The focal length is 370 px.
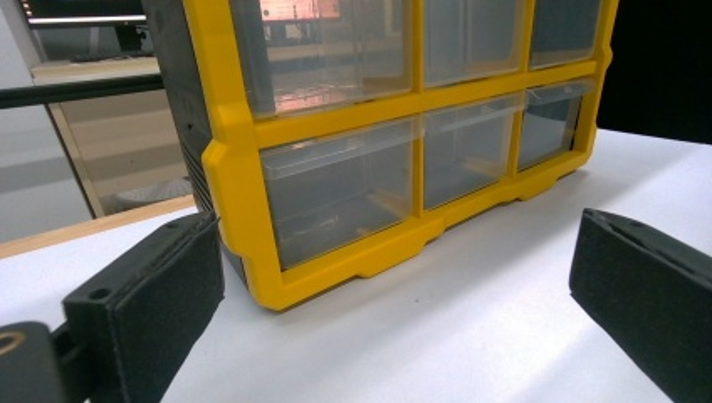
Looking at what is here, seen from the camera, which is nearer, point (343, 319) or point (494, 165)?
point (343, 319)

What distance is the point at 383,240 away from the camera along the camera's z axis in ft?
0.852

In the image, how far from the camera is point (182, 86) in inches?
8.38

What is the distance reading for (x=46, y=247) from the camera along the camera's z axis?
32.4 cm

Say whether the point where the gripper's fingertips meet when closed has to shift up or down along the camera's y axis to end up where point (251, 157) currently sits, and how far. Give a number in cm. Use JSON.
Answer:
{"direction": "up", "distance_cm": 3.0}

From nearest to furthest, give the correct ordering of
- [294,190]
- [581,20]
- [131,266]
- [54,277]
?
[131,266]
[294,190]
[54,277]
[581,20]

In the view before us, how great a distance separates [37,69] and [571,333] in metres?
1.400

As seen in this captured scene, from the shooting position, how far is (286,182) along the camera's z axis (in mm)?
213

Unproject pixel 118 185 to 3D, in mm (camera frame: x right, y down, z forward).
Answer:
(-801, -55, 1216)

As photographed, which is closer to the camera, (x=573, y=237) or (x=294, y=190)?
(x=294, y=190)

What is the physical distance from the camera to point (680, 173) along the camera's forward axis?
391mm

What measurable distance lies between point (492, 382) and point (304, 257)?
0.130 meters

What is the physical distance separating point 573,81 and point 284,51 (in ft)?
0.969

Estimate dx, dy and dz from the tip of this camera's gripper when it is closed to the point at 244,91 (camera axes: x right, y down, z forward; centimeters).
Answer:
(-6.3, -6.0, 5.8)

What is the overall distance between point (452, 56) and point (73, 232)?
1.320ft

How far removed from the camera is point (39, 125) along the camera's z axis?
1.038 meters

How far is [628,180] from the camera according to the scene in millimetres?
382

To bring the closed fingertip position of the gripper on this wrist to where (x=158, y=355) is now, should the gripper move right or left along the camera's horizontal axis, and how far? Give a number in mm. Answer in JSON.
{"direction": "left", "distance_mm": 46}

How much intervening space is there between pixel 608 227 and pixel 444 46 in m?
0.209

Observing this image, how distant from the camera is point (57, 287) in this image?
0.270m

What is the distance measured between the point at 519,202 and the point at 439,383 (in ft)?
0.744

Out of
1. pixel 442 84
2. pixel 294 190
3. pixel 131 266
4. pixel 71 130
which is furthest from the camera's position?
pixel 71 130

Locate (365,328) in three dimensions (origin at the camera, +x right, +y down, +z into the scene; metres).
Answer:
(0.005, 0.075, 0.217)

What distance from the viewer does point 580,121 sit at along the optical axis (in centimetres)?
39.0

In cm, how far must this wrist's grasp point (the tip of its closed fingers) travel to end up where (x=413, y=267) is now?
16.4

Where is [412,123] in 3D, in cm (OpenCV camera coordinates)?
(3.7, -5.2, 24.2)
